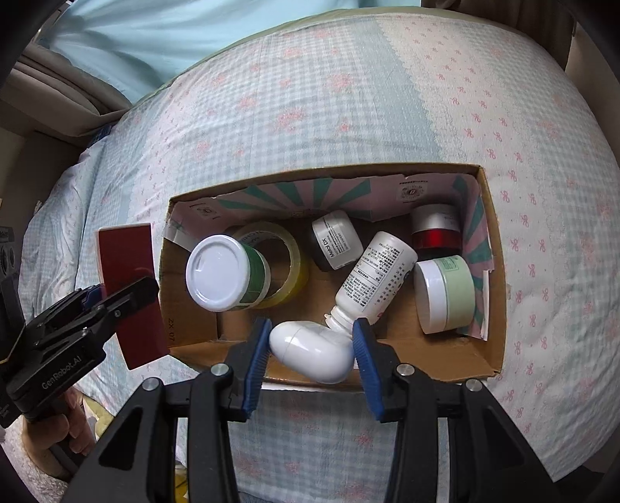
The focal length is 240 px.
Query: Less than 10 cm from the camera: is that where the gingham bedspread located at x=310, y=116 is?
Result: nope
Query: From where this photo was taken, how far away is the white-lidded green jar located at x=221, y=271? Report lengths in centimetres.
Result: roughly 19.5 cm
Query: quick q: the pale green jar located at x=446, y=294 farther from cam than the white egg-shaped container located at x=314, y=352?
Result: yep
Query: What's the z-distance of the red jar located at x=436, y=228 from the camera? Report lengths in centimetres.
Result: roughly 19.3 cm
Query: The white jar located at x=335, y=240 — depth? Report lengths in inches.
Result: roughly 8.4 in
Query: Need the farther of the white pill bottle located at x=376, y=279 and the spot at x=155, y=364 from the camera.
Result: the spot at x=155, y=364
